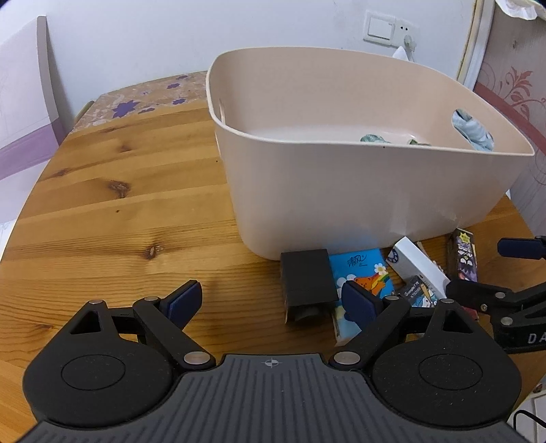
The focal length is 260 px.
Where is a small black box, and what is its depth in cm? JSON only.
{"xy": [310, 292], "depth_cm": 15.4}
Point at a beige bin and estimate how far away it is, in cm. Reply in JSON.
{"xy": [292, 112], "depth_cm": 29.0}
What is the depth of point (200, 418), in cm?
3.9
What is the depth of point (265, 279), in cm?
19.3
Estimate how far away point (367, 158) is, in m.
0.108
